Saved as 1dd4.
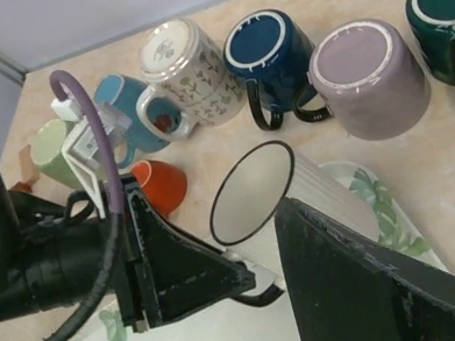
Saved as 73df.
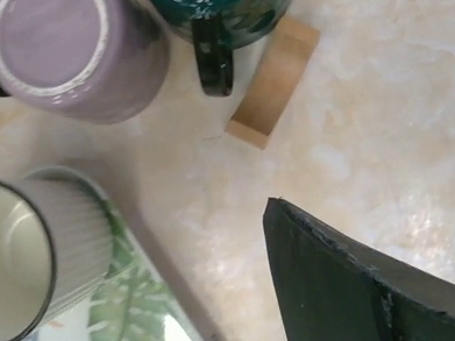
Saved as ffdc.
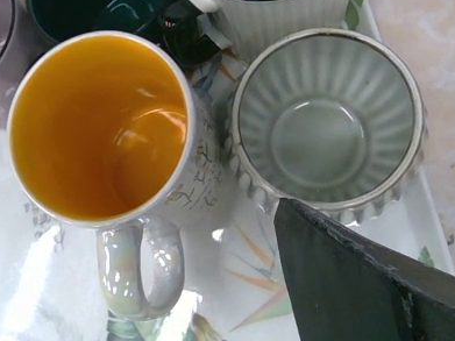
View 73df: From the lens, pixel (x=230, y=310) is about 331 millimetres away.
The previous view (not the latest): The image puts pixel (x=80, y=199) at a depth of 300 millimetres.
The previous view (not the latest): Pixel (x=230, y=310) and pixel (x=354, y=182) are 111 millimetres apart.
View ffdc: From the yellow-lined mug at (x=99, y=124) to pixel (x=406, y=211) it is 182 millimetres.
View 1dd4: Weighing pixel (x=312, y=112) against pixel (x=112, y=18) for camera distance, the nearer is pixel (x=312, y=112).
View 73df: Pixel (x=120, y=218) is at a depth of 320 millimetres.
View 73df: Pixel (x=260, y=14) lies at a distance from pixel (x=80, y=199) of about 151 millimetres.
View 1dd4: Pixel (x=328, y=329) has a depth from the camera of 117 millimetres.
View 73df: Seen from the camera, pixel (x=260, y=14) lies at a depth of 283 millimetres.
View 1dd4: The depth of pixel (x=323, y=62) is 482 millimetres.
